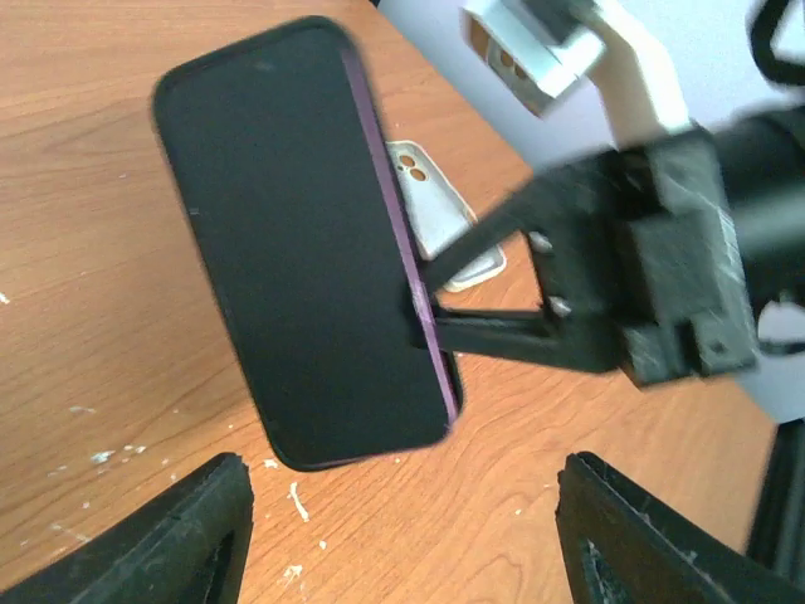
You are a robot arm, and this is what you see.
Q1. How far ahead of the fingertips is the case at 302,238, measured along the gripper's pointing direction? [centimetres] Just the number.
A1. 9

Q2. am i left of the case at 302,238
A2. no

